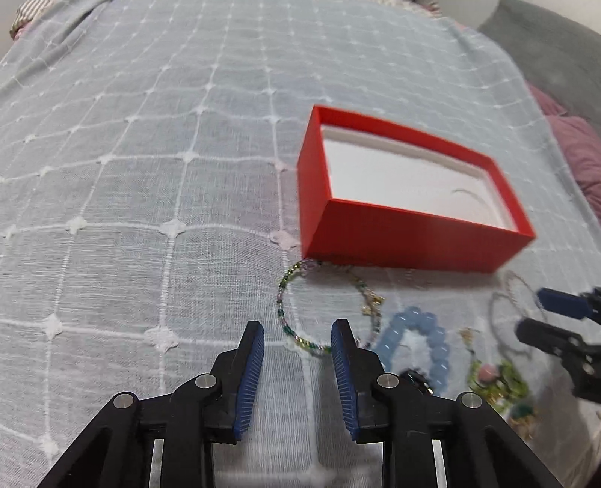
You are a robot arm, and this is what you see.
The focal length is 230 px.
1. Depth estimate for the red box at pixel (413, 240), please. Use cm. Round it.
16 cm.
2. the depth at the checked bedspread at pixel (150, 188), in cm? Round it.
It's 17 cm away.
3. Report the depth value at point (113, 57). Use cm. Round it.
It's roughly 31 cm from the lens.
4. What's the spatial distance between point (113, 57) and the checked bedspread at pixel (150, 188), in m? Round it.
My estimate is 0.41 m.
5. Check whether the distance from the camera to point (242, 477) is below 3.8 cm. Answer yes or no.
no
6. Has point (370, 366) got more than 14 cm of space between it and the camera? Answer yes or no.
no
